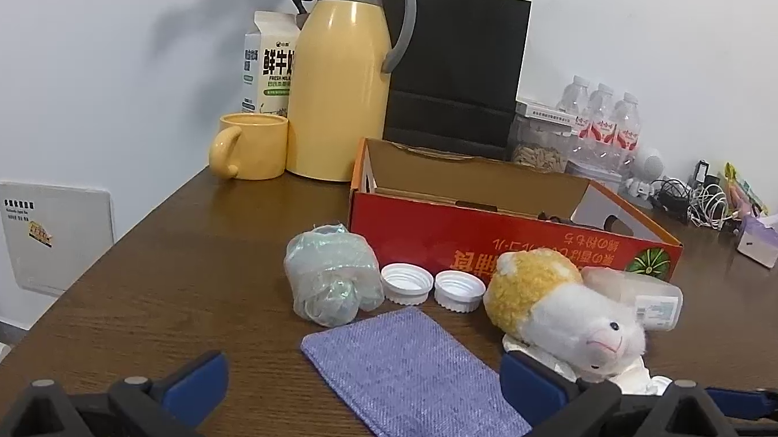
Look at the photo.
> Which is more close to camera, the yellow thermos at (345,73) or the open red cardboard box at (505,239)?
open red cardboard box
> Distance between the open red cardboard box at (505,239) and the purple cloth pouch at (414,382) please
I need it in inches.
6.1
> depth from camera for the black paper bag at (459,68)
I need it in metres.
0.646
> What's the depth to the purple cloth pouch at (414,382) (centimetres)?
24.0
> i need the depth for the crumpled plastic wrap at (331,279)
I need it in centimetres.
26.6
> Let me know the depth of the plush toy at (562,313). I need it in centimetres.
24.2
